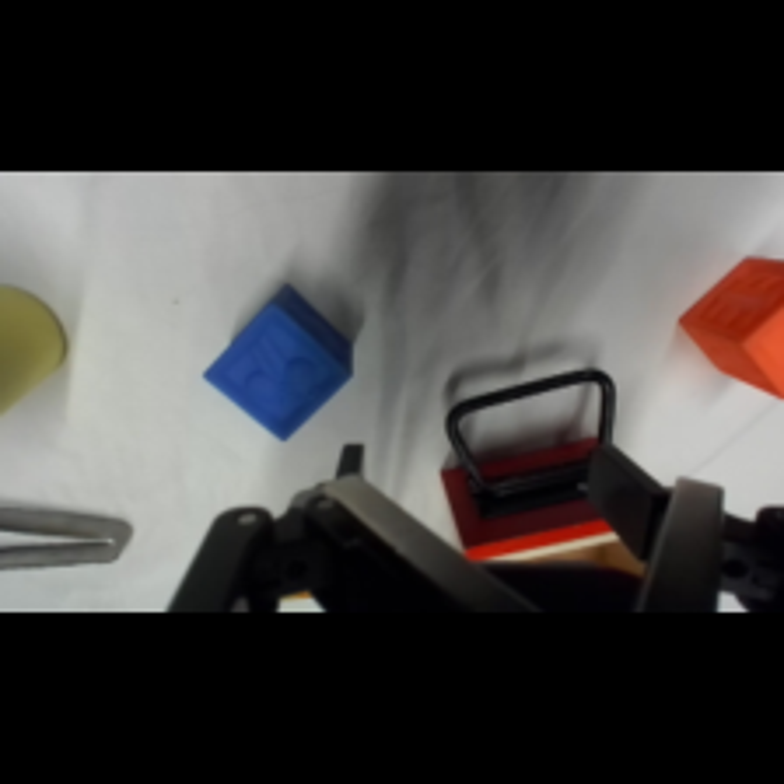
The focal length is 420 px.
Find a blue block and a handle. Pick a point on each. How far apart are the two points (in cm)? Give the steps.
Blue block: pixel (281, 365), depth ≈ 22.5 cm
Handle: pixel (530, 421), depth ≈ 30.2 cm
Gap in the image plane ≈ 16.1 cm
Depth gap = 30.2 − 22.5 = 7.7 cm
Distance = √(gap in the image plane² + depth gap²) = √(16.1² + 7.7²) = 17.8 cm
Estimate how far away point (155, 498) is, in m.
0.304
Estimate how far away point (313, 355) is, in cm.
22.2
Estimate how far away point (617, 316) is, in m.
0.279
